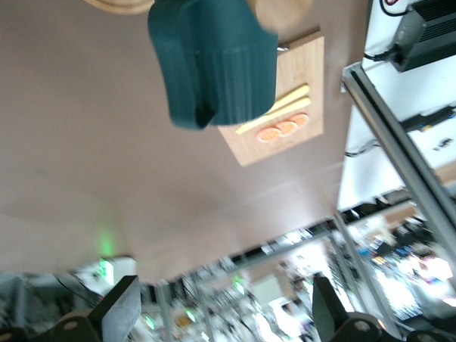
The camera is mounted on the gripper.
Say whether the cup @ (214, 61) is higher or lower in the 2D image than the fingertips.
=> higher
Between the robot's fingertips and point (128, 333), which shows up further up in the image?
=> the robot's fingertips
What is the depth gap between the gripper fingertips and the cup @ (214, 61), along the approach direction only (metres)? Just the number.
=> 0.023
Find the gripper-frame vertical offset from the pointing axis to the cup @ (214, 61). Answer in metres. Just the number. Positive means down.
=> -0.133
